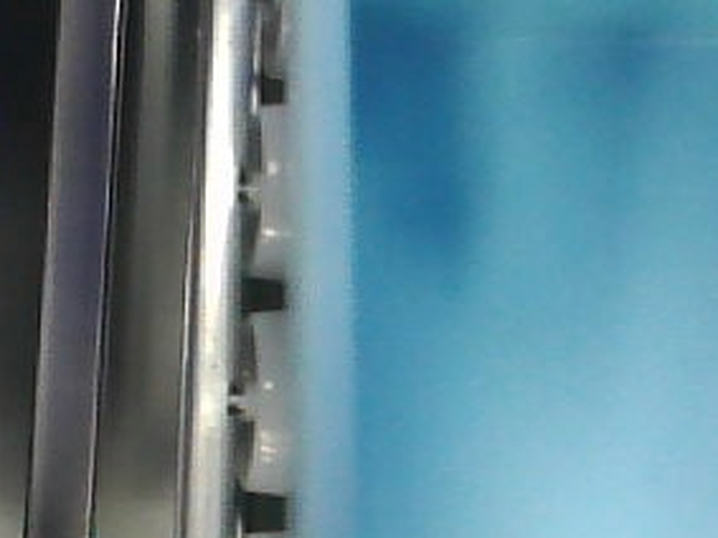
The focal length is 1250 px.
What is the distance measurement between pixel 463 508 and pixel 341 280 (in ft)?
0.148

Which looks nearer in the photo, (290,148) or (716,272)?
(290,148)

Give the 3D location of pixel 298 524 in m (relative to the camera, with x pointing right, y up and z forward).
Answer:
(-0.005, -0.023, 0.113)

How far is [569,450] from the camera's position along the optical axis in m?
0.207

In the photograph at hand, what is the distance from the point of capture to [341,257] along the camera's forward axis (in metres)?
0.189

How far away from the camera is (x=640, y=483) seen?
20.7cm

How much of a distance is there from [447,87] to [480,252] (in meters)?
0.029

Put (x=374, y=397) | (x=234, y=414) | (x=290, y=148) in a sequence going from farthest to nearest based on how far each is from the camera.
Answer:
(x=374, y=397), (x=234, y=414), (x=290, y=148)

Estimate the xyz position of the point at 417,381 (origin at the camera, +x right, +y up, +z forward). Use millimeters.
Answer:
(9, -19, 208)

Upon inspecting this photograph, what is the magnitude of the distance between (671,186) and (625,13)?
3.0 cm

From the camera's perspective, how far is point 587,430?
8.16 inches

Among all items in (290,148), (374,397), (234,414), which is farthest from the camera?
(374,397)

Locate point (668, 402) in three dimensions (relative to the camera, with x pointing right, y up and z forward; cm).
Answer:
(4.9, -2.2, 20.9)

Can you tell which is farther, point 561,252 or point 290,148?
point 561,252

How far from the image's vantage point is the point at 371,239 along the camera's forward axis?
0.211 meters

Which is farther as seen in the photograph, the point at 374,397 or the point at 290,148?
the point at 374,397

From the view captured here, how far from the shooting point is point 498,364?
20.9cm

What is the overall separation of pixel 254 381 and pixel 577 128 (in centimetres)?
9.9

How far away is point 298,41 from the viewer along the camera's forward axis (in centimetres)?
11.4

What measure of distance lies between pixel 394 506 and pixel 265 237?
0.074 m

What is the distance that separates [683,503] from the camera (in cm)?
20.7

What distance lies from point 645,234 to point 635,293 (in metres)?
0.010

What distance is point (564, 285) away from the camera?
211 mm
